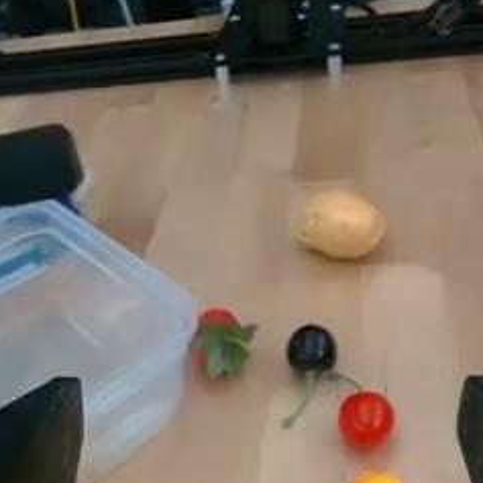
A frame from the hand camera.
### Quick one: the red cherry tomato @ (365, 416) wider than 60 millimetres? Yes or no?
No.

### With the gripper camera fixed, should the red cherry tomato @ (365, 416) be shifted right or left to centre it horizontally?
Left.

